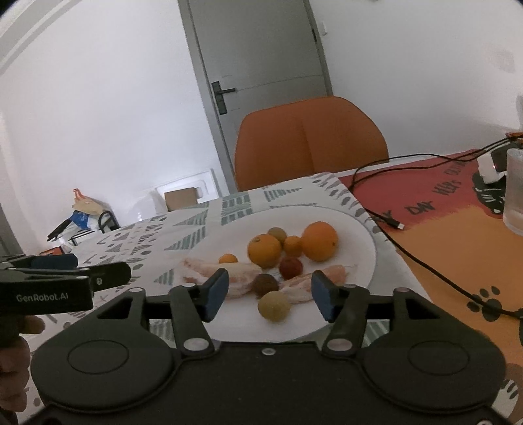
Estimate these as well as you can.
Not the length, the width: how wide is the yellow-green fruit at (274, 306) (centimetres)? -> 2.7cm.
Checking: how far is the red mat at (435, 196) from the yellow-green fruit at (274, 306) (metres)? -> 0.315m.
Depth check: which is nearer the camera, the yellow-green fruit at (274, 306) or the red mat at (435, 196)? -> The yellow-green fruit.
